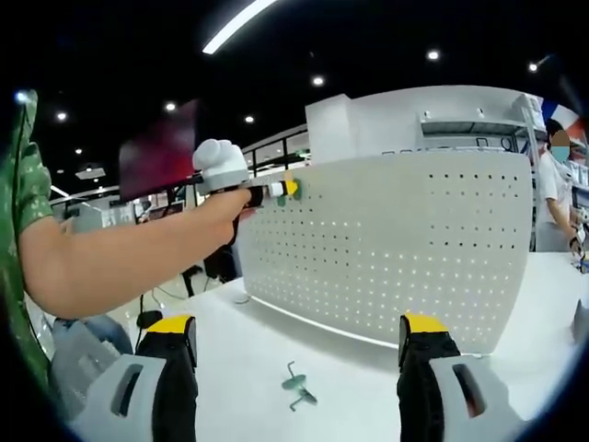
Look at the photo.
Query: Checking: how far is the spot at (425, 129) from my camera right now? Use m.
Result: 1.661
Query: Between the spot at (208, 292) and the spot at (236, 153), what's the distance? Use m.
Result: 0.590
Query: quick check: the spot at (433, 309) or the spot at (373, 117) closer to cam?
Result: spot at (433, 309)
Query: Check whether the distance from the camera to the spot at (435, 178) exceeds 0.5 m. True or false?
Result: false
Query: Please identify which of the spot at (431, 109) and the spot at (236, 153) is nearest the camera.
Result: spot at (236, 153)
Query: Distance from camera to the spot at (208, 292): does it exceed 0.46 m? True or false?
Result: true
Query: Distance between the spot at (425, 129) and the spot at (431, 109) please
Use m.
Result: 0.610
